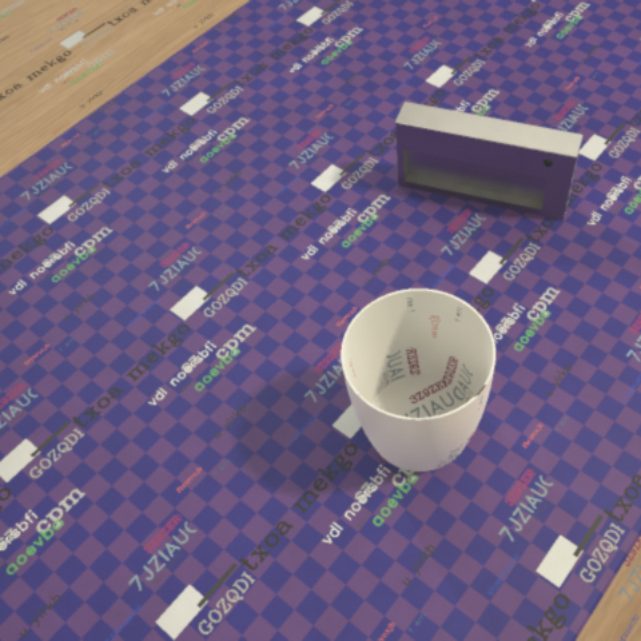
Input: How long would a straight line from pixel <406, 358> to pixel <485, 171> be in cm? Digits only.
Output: 17.4
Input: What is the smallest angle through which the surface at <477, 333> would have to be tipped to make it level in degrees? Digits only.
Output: 88
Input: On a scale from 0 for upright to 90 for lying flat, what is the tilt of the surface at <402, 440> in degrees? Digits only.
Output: 4
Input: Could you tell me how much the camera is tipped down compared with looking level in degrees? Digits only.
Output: 55
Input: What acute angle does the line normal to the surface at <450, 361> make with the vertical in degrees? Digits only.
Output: 81
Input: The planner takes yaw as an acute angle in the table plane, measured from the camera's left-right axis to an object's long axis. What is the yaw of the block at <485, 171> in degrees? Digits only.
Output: 21
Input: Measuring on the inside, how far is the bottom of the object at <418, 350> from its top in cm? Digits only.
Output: 8.4
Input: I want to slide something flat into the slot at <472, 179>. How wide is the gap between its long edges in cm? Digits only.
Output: 3.3
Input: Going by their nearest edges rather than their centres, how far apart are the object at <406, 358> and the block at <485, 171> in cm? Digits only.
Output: 15.6
